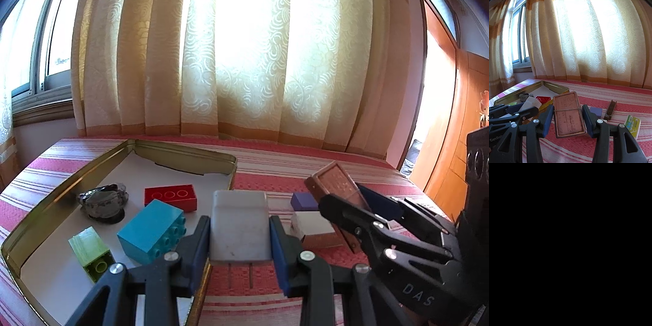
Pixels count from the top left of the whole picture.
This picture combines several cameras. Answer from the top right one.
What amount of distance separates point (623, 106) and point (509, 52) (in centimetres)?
115.8

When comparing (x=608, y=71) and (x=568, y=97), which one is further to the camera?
(x=608, y=71)

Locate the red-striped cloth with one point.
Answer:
[616,102]

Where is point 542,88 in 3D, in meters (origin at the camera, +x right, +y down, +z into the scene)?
(-0.148, 0.035, 0.384)

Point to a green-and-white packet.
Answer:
[632,125]

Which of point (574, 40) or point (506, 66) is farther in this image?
point (506, 66)

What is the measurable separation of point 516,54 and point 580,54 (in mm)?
1000

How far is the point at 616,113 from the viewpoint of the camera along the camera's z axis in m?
0.207

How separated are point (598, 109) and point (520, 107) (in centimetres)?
21.6

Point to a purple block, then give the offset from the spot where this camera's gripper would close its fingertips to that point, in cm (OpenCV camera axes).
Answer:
(596,110), offset (8.3, 4.2, 8.2)

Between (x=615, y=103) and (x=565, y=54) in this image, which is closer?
(x=615, y=103)

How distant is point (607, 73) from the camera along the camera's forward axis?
16.23 inches

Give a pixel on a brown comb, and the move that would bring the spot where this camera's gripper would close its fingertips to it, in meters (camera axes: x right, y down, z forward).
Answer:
(610,109), offset (0.134, 0.042, 0.087)

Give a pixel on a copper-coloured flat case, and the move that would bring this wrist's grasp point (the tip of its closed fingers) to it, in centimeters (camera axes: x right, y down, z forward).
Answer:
(568, 112), offset (0.1, 0.1, -2.1)

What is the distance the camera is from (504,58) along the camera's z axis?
2.036 ft

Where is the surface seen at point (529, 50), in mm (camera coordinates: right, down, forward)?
(-342, -264, 541)

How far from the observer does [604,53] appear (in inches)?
14.23

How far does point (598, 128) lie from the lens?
0.068 metres

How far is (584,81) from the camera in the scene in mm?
488

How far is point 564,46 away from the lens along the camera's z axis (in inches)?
16.19

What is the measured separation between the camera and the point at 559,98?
12.6 centimetres
